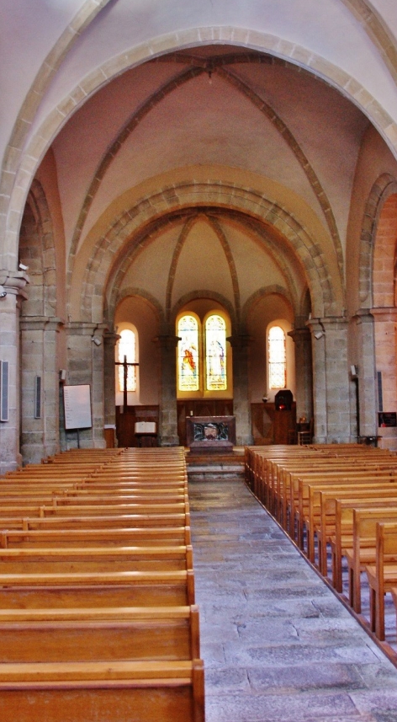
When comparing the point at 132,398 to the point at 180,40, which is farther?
the point at 132,398

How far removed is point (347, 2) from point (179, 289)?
55.7ft

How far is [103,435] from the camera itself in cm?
2006

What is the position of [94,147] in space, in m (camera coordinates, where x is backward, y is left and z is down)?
(-17.86, 2.22, -4.54)

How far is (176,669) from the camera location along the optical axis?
2432 mm

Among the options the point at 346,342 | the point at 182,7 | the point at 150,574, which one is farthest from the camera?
the point at 346,342

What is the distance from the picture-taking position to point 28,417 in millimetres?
16344

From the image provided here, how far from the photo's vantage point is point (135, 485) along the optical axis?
8.78 m

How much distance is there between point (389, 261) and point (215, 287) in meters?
11.3

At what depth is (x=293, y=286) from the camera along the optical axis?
2496cm

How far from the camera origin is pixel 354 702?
4.33 meters

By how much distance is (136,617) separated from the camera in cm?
309

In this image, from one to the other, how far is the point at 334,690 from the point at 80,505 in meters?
2.93

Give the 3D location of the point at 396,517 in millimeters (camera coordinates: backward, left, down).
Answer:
(-5811, -1358, 1069)

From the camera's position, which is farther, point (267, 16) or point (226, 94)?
point (226, 94)

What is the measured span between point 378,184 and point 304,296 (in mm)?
8284

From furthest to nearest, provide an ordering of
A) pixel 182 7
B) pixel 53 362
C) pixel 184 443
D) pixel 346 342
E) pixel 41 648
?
pixel 184 443
pixel 346 342
pixel 53 362
pixel 182 7
pixel 41 648

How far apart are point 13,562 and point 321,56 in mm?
11232

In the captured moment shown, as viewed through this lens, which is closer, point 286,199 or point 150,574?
point 150,574

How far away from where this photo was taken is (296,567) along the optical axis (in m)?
8.00

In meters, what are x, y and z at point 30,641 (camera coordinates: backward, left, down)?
(-2.82, 0.55, 0.91)

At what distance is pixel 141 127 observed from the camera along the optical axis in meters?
18.5

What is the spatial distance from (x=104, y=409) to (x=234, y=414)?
697 centimetres
